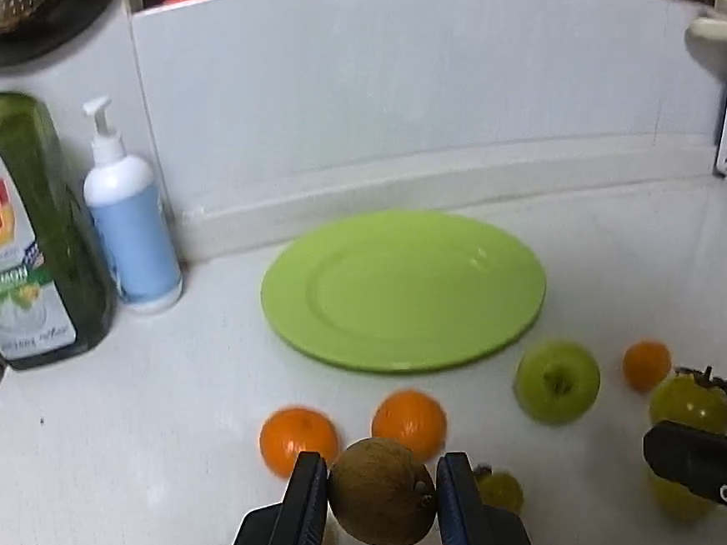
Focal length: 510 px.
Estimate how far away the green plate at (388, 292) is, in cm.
39.1
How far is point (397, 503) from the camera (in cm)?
11.1
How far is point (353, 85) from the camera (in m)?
0.437
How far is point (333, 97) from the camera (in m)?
0.439
